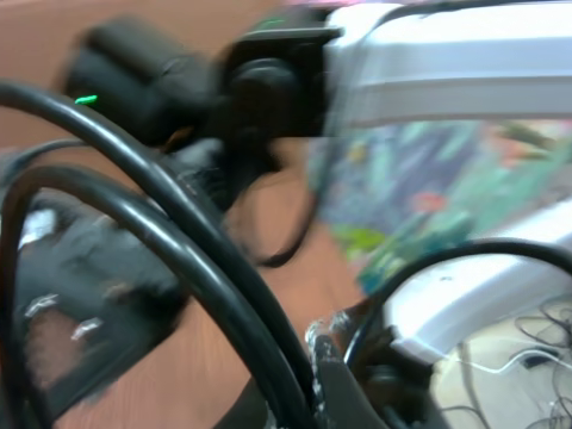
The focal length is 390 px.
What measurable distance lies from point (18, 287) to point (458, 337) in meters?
0.291

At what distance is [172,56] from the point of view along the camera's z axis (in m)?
0.247

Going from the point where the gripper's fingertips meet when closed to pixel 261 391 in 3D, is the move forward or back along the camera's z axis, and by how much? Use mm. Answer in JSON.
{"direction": "back", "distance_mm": 31}

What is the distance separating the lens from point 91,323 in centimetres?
17.2

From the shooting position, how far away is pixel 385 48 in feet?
0.634

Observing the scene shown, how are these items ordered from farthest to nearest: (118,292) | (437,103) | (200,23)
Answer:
(200,23) > (437,103) > (118,292)

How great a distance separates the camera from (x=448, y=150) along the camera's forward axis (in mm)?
957

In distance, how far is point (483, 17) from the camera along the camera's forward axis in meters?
0.188

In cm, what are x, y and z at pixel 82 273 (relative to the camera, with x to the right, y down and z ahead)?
(-8.8, 2.6, 17.3)

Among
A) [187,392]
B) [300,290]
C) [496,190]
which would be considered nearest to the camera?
[187,392]

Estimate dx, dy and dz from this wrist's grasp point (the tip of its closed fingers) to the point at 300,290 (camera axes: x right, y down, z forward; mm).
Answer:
(20, 88, 529)

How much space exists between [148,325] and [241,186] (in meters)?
0.107

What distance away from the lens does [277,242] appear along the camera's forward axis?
0.728 meters

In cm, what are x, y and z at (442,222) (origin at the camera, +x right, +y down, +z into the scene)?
(45.4, 2.2, 109.3)

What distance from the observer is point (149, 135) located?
245mm

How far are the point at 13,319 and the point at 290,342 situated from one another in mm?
149

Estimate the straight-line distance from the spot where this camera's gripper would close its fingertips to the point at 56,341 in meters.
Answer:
0.132

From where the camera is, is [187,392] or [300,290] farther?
[300,290]

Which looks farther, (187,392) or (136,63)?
(187,392)

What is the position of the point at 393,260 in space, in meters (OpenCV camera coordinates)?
(0.321, 0.136, 1.133)

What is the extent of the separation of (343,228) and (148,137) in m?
0.822

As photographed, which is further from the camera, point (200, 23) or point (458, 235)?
point (458, 235)

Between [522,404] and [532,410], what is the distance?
2.9 cm

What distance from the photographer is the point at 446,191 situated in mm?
1028

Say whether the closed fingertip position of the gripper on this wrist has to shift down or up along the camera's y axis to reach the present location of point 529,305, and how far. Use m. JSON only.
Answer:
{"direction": "down", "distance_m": 0.033}

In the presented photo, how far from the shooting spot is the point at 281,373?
0.068 meters

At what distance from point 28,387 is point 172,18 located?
64.1cm
